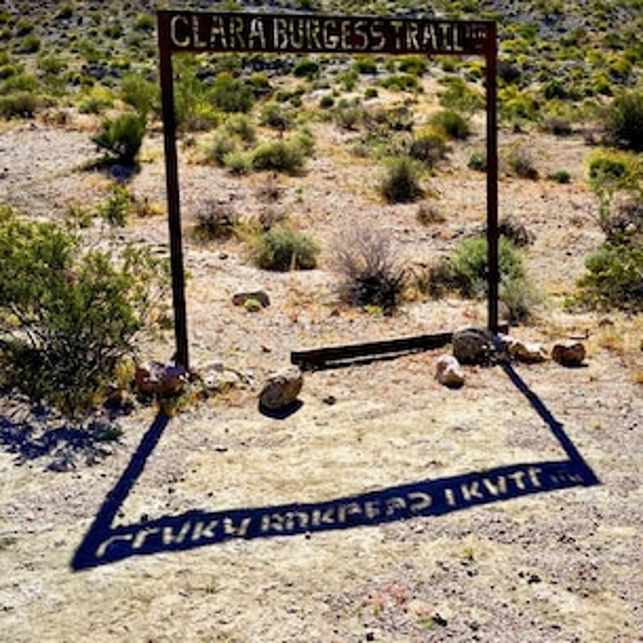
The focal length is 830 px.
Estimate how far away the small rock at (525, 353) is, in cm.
762.1
